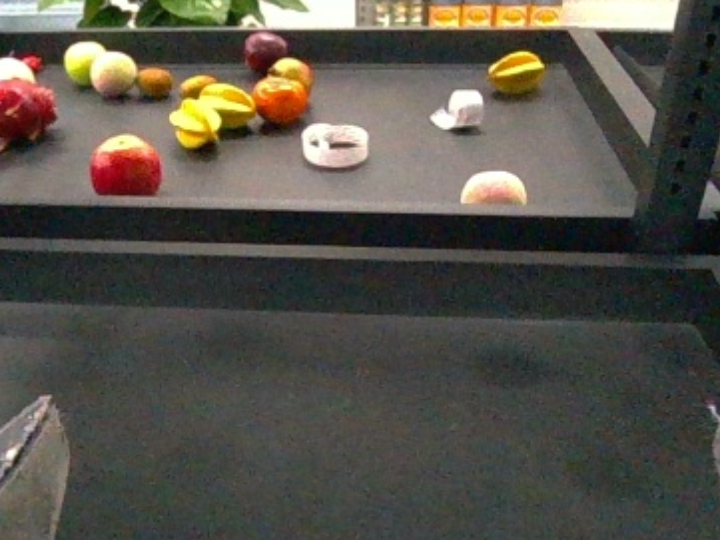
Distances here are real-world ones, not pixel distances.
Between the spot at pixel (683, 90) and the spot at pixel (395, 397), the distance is 39.9 cm.
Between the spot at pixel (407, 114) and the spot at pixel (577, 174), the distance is 31.0 cm.
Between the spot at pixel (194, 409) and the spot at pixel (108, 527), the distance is 14.1 cm.
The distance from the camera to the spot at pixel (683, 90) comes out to 76.8 cm.
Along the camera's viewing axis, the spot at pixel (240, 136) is 123.6 cm out.
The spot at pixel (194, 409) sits 72.5 cm from the camera.
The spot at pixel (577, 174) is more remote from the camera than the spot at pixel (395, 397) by 40.9 cm.
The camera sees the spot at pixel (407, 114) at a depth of 132.0 cm.
